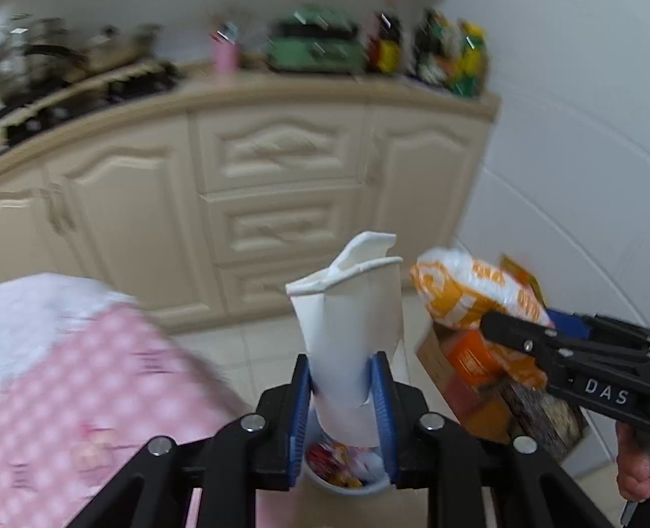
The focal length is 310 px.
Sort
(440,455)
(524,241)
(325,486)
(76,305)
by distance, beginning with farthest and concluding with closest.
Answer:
(524,241), (325,486), (76,305), (440,455)

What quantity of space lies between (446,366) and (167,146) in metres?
0.934

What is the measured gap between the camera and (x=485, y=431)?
0.702m

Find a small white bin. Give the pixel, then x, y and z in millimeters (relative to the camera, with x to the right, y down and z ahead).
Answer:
(342, 477), at (39, 554, 667)

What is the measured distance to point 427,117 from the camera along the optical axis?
71.7cm

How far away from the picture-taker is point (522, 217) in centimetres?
74.5

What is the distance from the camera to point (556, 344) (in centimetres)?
11.6

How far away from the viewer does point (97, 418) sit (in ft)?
0.480

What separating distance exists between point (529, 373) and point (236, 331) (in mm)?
1011

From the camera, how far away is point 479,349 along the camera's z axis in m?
0.798

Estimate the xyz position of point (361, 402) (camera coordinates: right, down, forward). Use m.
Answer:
(0.014, 0.053, 0.109)

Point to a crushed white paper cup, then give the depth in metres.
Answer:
[352, 321], 0.109 metres

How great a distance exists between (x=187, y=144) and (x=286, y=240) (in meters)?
0.386

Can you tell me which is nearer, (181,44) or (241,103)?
(241,103)

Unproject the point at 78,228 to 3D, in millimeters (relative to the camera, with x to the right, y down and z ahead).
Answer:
(-642, -105, 616)

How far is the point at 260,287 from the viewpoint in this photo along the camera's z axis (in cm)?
96.1

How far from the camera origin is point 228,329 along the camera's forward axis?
3.454 feet

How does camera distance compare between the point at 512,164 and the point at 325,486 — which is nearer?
the point at 325,486

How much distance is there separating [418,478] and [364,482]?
2.614ft

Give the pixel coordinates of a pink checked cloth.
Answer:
(60, 382)

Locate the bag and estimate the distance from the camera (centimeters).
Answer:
(467,296), 16.4 centimeters
